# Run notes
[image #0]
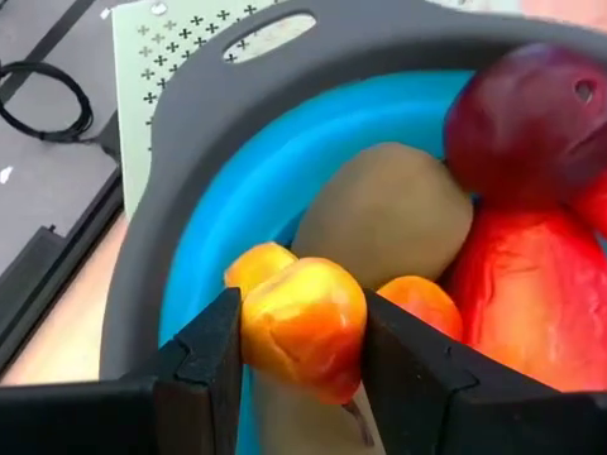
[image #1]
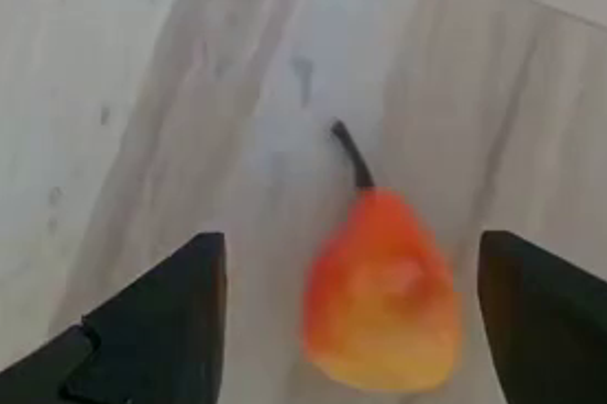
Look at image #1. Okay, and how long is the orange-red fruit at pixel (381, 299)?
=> 0.036 m
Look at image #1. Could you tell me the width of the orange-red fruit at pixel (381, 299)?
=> 0.025 m
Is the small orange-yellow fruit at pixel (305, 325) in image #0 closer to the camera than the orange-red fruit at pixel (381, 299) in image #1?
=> yes
